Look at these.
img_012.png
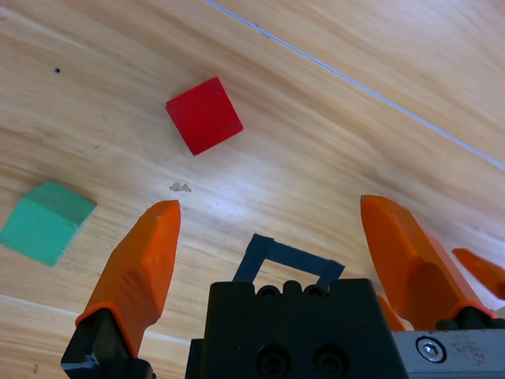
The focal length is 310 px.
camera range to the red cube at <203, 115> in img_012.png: 21 centimetres
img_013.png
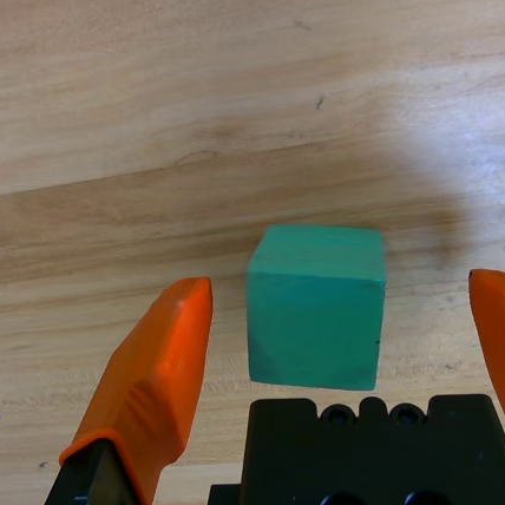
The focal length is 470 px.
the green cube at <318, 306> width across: 4 centimetres
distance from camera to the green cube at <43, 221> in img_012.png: 21 centimetres
